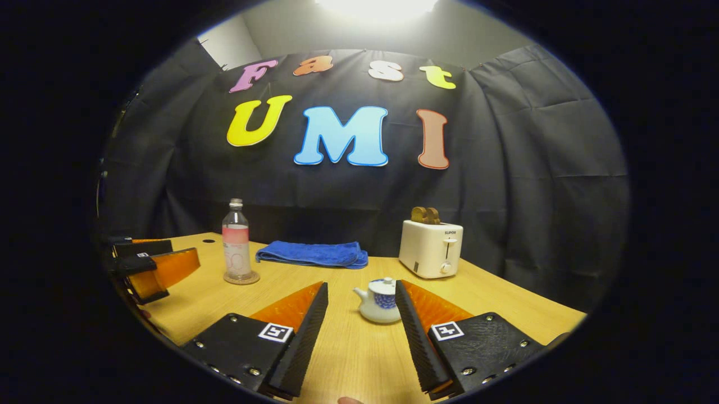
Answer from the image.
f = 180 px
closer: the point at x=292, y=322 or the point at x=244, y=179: point at x=292, y=322
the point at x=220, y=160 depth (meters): 0.592
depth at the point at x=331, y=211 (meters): 0.633
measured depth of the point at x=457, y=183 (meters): 0.662
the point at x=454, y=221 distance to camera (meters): 0.656
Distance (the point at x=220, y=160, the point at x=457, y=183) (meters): 1.036
